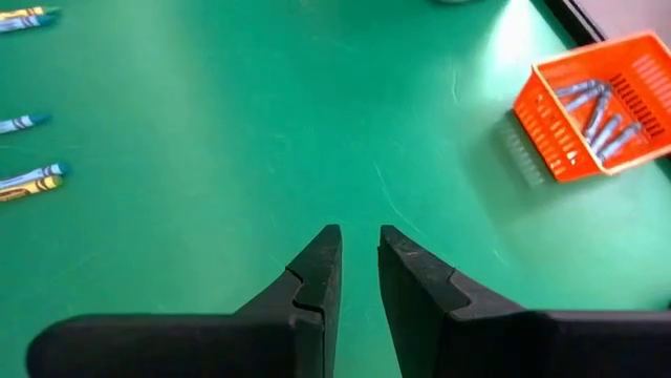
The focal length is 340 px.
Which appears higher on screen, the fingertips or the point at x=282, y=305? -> the fingertips
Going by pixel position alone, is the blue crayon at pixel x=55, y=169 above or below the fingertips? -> above
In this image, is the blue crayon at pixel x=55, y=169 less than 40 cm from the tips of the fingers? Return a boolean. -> true
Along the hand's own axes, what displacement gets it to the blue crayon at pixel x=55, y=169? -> 22.4 cm left, 2.3 cm down, 15.2 cm forward
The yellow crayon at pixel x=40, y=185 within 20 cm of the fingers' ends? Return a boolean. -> false
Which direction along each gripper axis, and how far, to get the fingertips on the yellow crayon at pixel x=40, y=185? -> 23.1 cm left, 3.3 cm down, 14.3 cm forward
